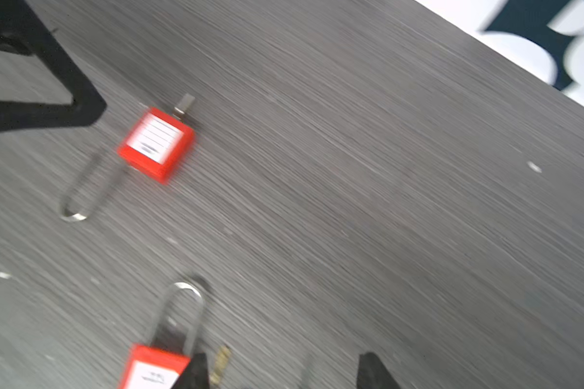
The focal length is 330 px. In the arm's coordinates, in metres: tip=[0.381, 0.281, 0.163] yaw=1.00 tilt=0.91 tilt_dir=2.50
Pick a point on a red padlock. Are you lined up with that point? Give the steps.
Red padlock: pixel (153, 365)
Spot straight below the gripper: (263, 354)
Offset right in the picture: about -0.068 m
Offset up in the picture: about -0.005 m
Picture right, in the arm's axes = (cos(yaw), sin(yaw)) = (cos(1.00), sin(1.00)) = (0.540, 0.841)
Picture up, in the arm's axes = (-sin(yaw), cos(yaw)) = (-0.841, 0.540)
Move = offset right * picture right + offset up * picture up = -0.068 * (0.540, 0.841) + (-0.005) * (-0.841, 0.540) = (-0.033, -0.060) m
Target = tip + move = (0.381, 0.281) + (-0.033, -0.060) = (0.348, 0.221) m
Length of the move = sqrt((-0.033)^2 + (-0.060)^2) = 0.068 m
Lined up (within 0.02 m)? 0.068 >= 0.02, so no
